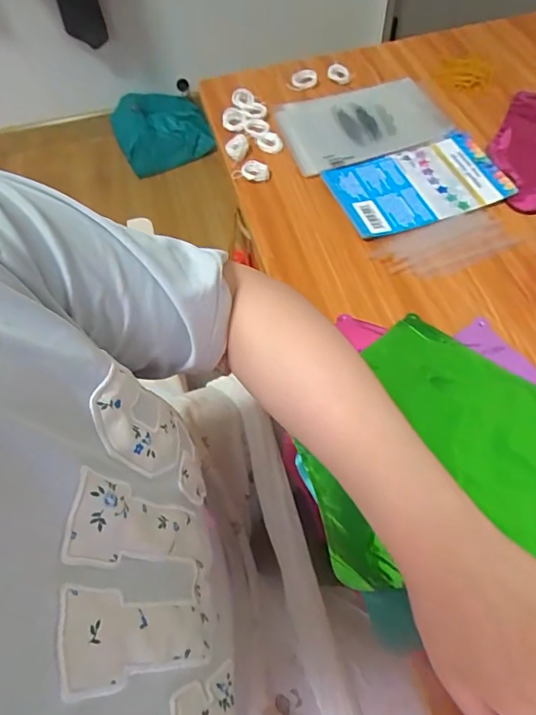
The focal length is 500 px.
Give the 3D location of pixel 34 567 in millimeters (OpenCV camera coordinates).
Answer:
(-102, 91, 217)

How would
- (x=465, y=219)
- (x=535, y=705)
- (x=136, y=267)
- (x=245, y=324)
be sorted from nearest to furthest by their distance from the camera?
(x=535, y=705)
(x=136, y=267)
(x=245, y=324)
(x=465, y=219)

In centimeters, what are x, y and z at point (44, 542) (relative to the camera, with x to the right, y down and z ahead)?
(-10.1, 8.4, 22.6)

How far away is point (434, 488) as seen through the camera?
0.28 m

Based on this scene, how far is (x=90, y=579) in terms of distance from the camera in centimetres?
24.4

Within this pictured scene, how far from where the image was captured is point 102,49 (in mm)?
1623

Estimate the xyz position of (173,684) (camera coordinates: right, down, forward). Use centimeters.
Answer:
(-4.8, 16.7, 25.5)

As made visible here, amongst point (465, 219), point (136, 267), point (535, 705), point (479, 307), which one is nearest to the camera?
point (535, 705)

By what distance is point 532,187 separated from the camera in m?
0.57

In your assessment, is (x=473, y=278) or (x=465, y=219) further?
(x=465, y=219)

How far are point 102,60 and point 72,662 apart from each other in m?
1.87

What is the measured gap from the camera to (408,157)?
0.60 m

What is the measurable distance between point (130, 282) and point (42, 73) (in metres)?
1.75

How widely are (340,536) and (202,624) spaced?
131 mm

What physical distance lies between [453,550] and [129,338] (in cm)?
23.7

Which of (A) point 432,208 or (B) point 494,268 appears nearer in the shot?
(B) point 494,268

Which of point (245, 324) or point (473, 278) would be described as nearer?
point (245, 324)

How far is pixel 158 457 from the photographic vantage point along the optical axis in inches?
12.28

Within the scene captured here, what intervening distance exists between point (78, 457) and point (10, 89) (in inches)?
75.44

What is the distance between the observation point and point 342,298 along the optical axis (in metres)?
0.51

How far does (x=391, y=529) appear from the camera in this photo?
0.953 ft

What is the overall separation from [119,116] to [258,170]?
1.42m

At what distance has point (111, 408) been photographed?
288 mm
